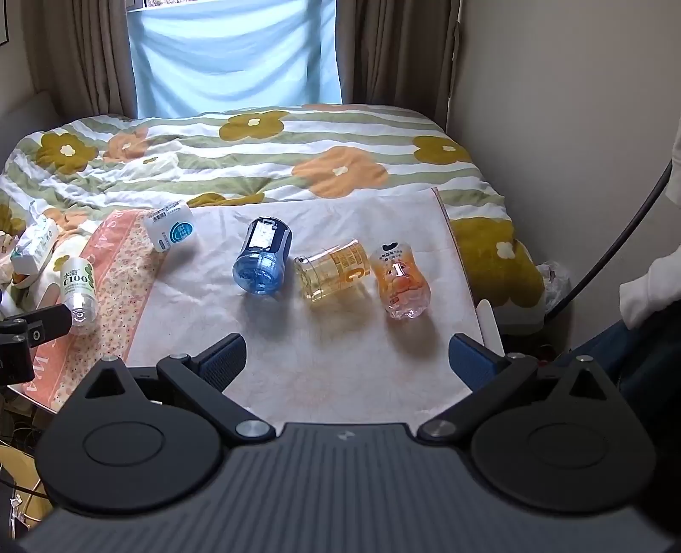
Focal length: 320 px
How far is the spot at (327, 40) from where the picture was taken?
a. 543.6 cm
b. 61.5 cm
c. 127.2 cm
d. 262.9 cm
c

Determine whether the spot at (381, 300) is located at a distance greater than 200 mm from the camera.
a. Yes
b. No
a

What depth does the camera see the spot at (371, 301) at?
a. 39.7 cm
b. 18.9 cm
a

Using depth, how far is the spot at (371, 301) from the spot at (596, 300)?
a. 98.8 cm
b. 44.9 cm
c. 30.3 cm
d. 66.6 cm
d

